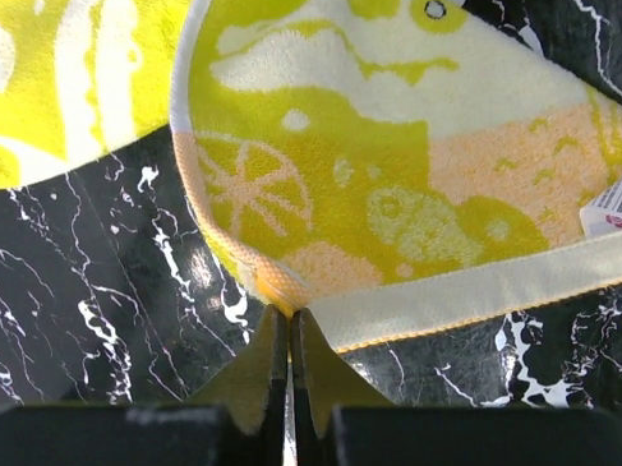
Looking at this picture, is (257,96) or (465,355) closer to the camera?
(257,96)

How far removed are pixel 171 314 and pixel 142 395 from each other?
0.107 meters

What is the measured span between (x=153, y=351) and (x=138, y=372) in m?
0.034

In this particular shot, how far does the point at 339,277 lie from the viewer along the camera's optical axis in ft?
0.701

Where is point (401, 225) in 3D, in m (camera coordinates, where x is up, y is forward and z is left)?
(0.003, 0.230, -0.041)

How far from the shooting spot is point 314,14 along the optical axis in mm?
221

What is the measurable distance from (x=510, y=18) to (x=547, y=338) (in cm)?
18.0

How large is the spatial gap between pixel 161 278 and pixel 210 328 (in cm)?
5.1

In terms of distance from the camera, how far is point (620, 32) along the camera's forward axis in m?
0.218

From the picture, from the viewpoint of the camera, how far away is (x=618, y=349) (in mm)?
287

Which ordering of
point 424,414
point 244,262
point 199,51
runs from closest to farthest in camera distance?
point 424,414 → point 244,262 → point 199,51

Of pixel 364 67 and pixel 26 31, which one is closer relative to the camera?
pixel 364 67

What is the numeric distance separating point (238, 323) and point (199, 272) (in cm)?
4.7

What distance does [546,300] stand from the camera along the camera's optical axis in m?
0.233

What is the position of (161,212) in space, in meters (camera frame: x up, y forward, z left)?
(0.013, 0.325, 0.098)

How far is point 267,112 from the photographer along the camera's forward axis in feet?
0.719

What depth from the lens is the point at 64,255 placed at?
1.203ft

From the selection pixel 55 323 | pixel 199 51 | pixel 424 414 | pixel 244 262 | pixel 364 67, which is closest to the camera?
pixel 424 414

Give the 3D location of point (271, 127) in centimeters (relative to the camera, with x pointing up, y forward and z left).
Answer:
(4.6, 22.0, 1.7)

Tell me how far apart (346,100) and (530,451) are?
21.0 cm

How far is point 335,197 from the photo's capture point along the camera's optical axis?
0.227 metres

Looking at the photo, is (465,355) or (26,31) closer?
(26,31)

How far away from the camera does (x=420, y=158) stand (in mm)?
235
